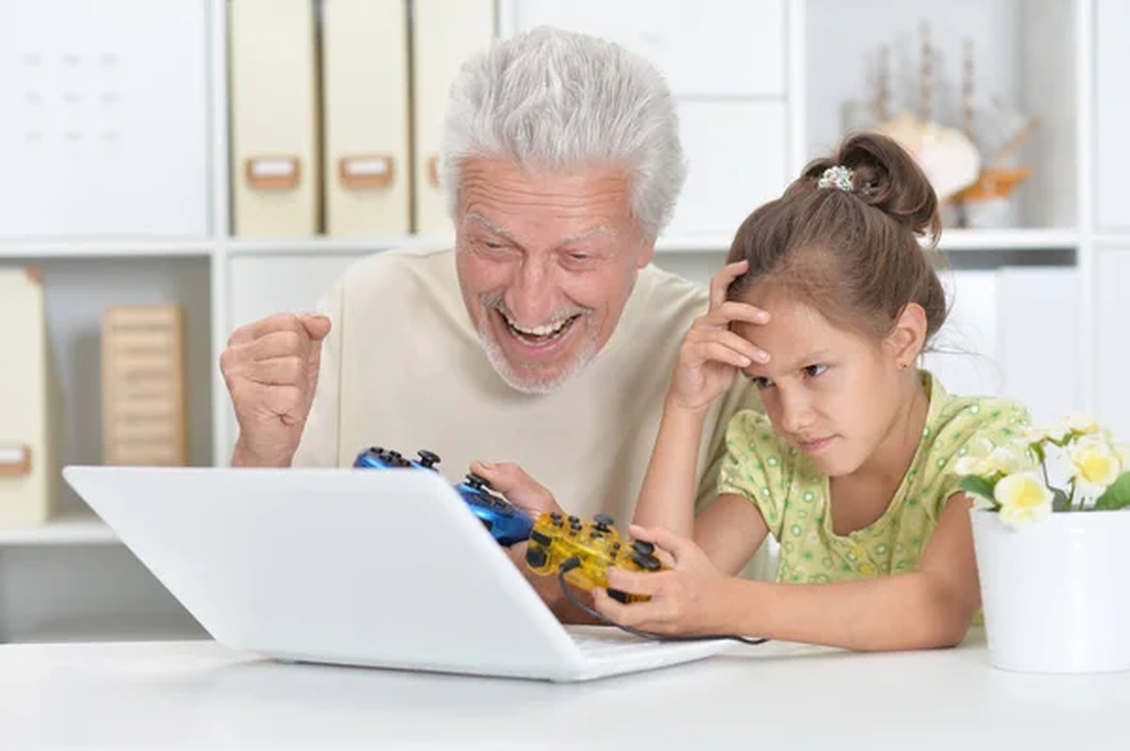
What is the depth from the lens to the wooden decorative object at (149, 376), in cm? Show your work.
Edge pixels: (142, 305), (145, 465)
Actual span across the line of sight ~ 24.7 cm
Span in pixels = sqrt((145 - 142)**2 + (465 - 305)**2) = 160 px
Focal length ~ 1530 px
Depth = focal length * actual span / span in pixels = 1530 * 24.7 / 160 = 236.2 cm
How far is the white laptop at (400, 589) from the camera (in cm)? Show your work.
Edge pixels: (64, 472), (735, 643)
Actual span across the line of sight ~ 37.4 cm
Span in pixels = sqrt((735 - 64)**2 + (643 - 472)**2) = 692 px
Depth = focal length * actual span / span in pixels = 1530 * 37.4 / 692 = 82.7 cm
